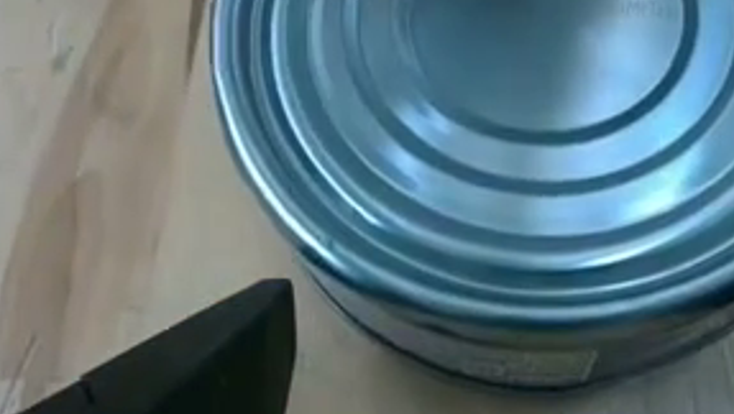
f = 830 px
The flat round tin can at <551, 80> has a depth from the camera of 9.2 centimetres.
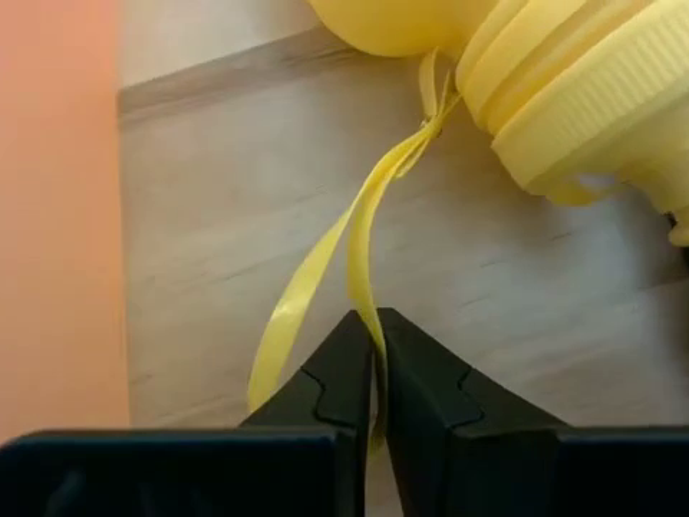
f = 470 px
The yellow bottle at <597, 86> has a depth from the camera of 6.6 centimetres.
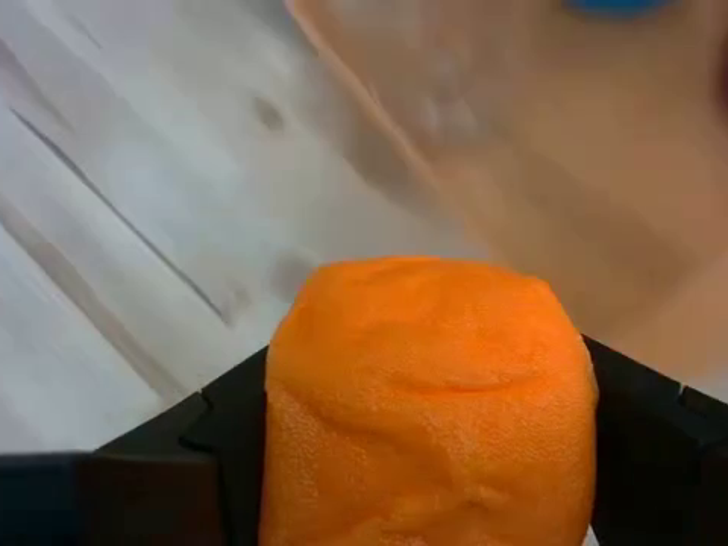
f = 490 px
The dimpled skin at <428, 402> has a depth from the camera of 7.3 centimetres.
